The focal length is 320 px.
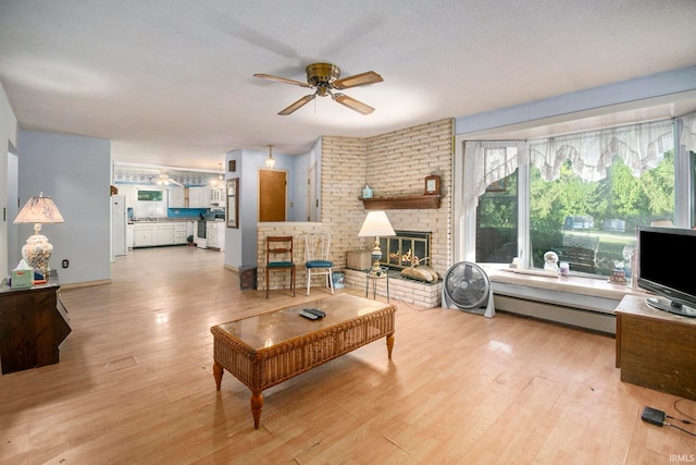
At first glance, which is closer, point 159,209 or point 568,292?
point 568,292

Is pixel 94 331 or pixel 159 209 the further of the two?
pixel 159 209

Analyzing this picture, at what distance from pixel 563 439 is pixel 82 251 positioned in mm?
6752

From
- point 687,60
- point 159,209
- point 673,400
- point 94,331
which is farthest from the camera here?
point 159,209

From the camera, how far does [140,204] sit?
11102mm

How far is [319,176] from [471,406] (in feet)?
13.8

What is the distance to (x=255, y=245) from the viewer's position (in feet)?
22.7

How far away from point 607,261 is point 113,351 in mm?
5191

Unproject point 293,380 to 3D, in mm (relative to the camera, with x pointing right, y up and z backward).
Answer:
(-410, -1104, -2402)

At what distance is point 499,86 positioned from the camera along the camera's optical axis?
3252 mm

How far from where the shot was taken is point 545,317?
12.1 ft

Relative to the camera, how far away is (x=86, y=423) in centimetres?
191

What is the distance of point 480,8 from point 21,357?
418cm

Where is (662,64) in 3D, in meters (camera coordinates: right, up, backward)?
(2.70, 1.44, -2.76)

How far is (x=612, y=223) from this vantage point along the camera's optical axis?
3.64 meters

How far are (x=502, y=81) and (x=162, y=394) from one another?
12.8ft

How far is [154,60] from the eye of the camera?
2.69m

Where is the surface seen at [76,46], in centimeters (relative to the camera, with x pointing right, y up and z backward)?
(-207, 142, -245)

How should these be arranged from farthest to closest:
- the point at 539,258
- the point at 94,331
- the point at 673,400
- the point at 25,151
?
the point at 25,151 → the point at 539,258 → the point at 94,331 → the point at 673,400

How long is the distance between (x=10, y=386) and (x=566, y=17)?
15.1 feet

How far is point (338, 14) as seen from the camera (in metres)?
2.05

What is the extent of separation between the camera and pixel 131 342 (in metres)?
3.09

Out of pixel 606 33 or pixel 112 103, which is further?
pixel 112 103
